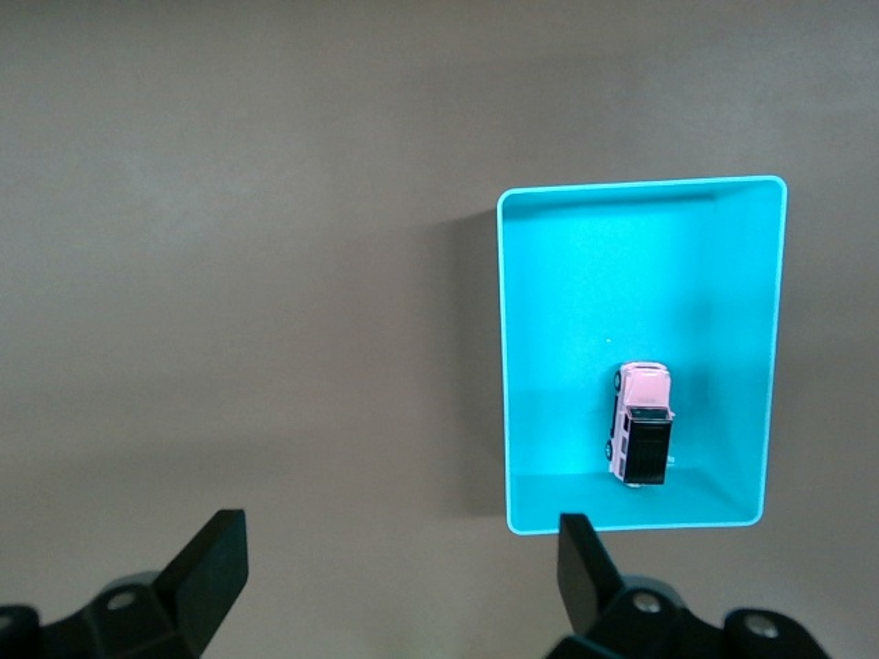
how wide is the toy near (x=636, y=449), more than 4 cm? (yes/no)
Yes.
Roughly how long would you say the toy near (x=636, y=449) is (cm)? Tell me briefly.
It measures roughly 13.0 cm.
